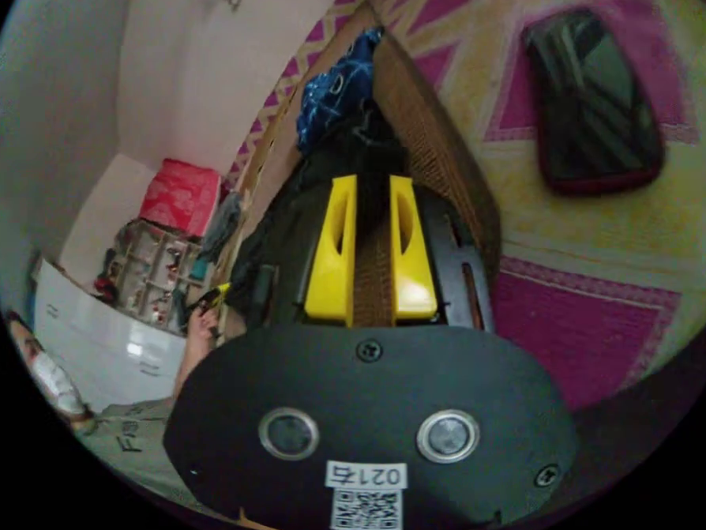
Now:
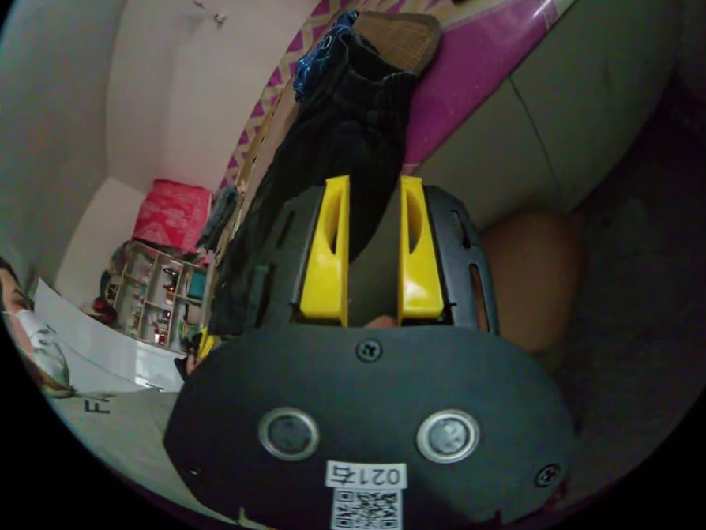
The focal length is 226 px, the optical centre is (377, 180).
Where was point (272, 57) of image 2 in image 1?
[289, 45]
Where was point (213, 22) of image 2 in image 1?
[227, 4]
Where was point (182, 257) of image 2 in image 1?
[187, 239]
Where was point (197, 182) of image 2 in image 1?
[206, 163]
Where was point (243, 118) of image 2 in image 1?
[256, 106]
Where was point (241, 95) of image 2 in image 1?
[254, 83]
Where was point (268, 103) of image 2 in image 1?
[282, 93]
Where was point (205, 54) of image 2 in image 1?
[218, 38]
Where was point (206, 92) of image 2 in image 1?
[218, 76]
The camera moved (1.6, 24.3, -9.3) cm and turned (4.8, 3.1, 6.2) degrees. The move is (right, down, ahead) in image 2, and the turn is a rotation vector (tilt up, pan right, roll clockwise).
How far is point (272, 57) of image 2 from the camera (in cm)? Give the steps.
Match in image 1: (289, 45)
Lens distortion: too large to triangulate
Depth by eye ≈ 198.7 cm
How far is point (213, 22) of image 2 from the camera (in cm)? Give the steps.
Match in image 1: (227, 4)
Lens distortion: too large to triangulate
Depth by eye ≈ 157.1 cm
